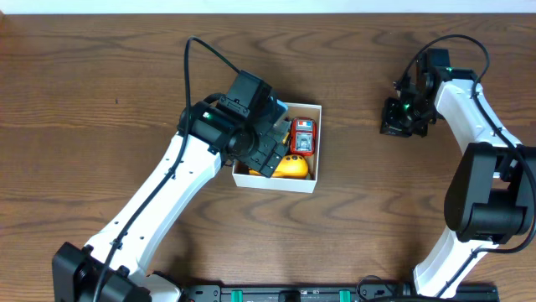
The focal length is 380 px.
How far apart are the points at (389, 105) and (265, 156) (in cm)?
32.6
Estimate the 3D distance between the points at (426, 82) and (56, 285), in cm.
62.4
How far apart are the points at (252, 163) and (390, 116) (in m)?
0.335
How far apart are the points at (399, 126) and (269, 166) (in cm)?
31.5
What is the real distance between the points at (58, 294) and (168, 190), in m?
0.168
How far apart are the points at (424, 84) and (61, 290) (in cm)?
62.4
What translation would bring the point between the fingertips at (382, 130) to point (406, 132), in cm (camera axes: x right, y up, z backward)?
3.0, -1.0, 7.7
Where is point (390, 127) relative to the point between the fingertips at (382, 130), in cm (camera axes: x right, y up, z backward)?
-1.2, 0.0, 9.9
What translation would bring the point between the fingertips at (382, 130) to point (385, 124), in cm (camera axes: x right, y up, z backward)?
-2.3, 0.7, 9.9
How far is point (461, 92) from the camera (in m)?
0.604
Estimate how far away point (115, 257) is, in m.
0.404
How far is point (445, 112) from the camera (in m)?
0.626
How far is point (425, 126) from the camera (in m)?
0.830
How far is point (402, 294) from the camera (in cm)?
70.8
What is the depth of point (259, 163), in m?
0.663
